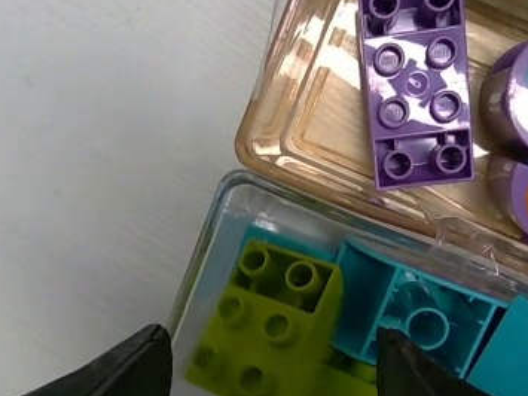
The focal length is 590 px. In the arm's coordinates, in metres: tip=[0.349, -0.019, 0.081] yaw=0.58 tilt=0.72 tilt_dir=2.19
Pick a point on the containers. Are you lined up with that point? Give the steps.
Containers: at (307, 76)
Going straight down, the gripper lands at: (276, 322)
Gap right in the picture ~ 0.007 m
Gap up in the picture ~ 0.075 m
Picture right, in the arm's axes = (cos(yaw), sin(yaw)) = (cos(0.58), sin(0.58)) = (0.836, 0.548)
Picture up, in the arm's axes = (-sin(yaw), cos(yaw)) = (-0.548, 0.836)
Move = gap right * picture right + gap up * picture up = 0.007 * (0.836, 0.548) + 0.075 * (-0.548, 0.836) = (-0.035, 0.067) m
New position = tip + move = (0.349, -0.019) + (-0.035, 0.067) = (0.314, 0.048) m
Length of the move = sqrt((-0.035)**2 + 0.067**2) = 0.076 m
Lined up (within 0.02 m)? 0.076 >= 0.02, so no
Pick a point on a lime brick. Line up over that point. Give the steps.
Lime brick: at (269, 331)
Going straight down, the gripper lands at: (276, 322)
Gap right in the picture ~ -0.002 m
Gap up in the picture ~ -0.003 m
Picture right, in the arm's axes = (cos(yaw), sin(yaw)) = (cos(0.58), sin(0.58)) = (0.836, 0.548)
Picture up, in the arm's axes = (-sin(yaw), cos(yaw)) = (-0.548, 0.836)
Move = gap right * picture right + gap up * picture up = -0.002 * (0.836, 0.548) + (-0.003) * (-0.548, 0.836) = (0.000, -0.004) m
New position = tip + move = (0.349, -0.019) + (0.000, -0.004) = (0.349, -0.023) m
Length of the move = sqrt(0.000**2 + (-0.004)**2) = 0.004 m
Lined up to begin with (within 0.02 m)? 0.004 < 0.02, so yes
